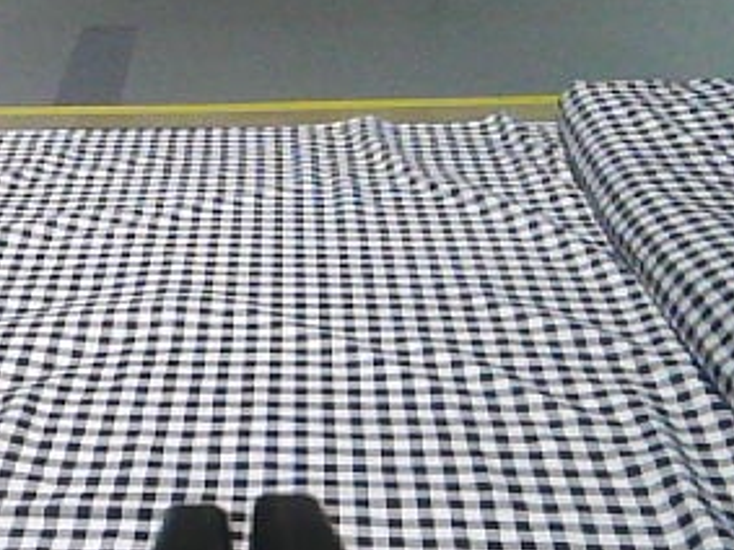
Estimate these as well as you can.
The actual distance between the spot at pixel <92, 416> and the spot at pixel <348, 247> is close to 0.36 metres.
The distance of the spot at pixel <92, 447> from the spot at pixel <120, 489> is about 0.06 metres.
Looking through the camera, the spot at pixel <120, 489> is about 0.87 metres away.
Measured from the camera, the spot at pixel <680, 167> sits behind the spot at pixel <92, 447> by 0.35 metres.
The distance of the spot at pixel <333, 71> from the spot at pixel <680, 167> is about 2.14 metres.
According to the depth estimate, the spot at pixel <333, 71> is 3.32 metres from the camera.
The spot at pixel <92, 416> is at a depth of 0.95 metres.
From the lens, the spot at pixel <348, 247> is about 1.22 metres away.
